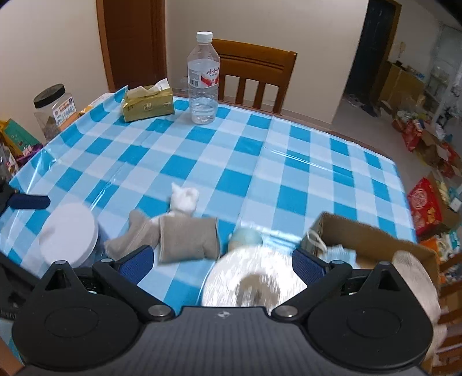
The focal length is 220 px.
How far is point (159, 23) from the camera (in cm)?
141.9
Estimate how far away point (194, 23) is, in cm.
144.2
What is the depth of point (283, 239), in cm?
31.2
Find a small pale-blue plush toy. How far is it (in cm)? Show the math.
Position in the image: (245, 237)
Edge pixels: (228, 240), (260, 234)
Size in the image = √((260 - 228)² + (240 - 234)²) = 33 px
Actual size ≈ 4.1 cm
Depth = focal length × actual size / size in the image = 220 × 4.1 / 33 = 27.3 cm
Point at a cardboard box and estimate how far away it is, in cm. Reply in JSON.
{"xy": [360, 231], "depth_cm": 24.7}
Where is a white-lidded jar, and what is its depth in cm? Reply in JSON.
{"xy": [69, 234], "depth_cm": 21.7}
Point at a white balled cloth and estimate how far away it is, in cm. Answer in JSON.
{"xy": [184, 199], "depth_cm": 30.8}
